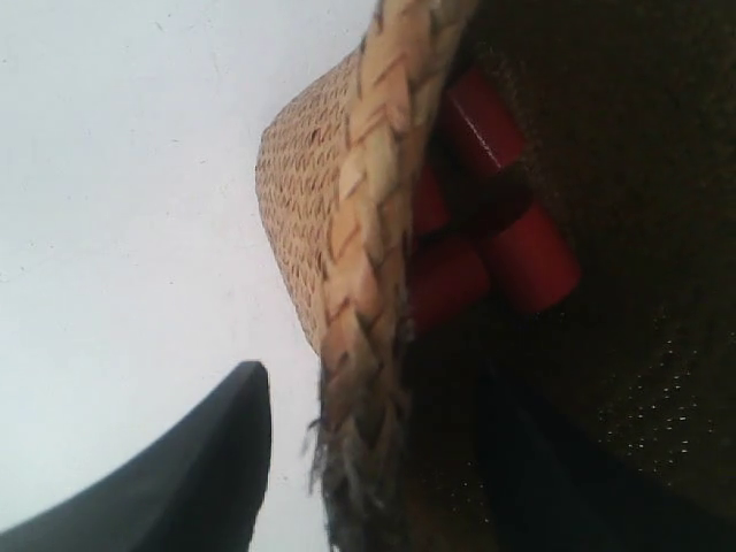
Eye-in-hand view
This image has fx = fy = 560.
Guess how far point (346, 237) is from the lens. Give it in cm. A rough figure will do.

8 centimetres

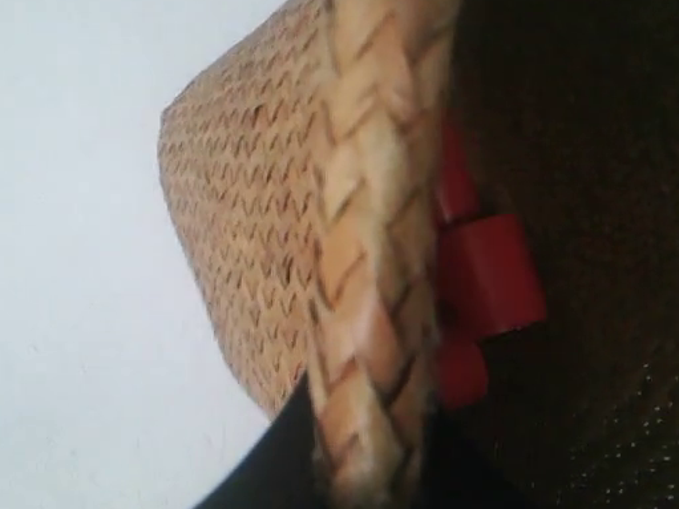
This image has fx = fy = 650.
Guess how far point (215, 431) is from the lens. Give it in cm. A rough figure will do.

43 centimetres

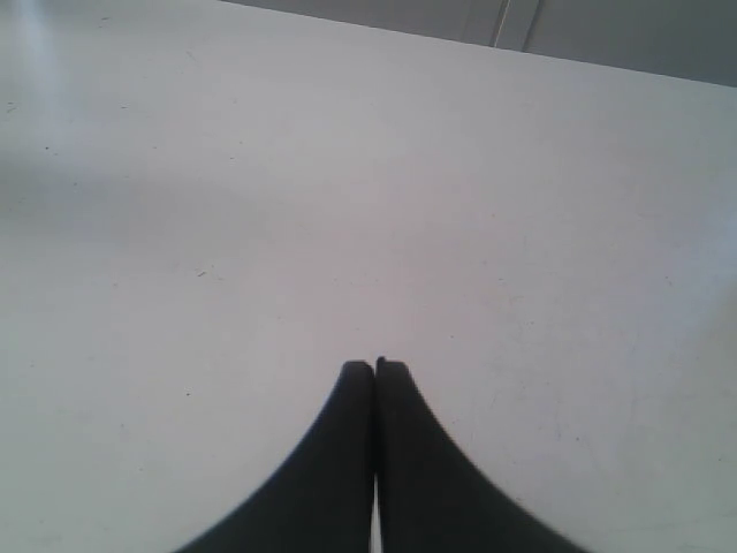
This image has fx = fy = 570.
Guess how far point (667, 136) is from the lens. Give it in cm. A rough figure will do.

59 centimetres

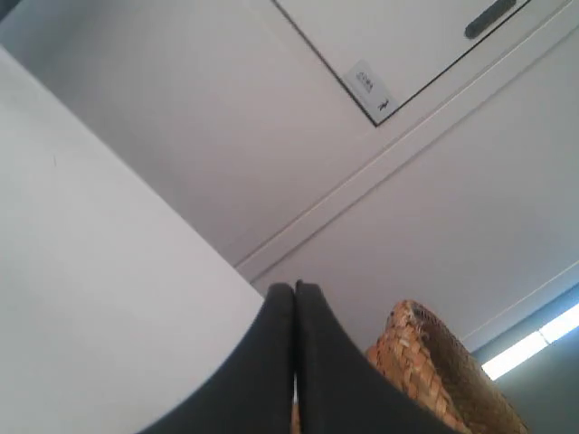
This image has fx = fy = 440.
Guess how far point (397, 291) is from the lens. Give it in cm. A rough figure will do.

124 centimetres

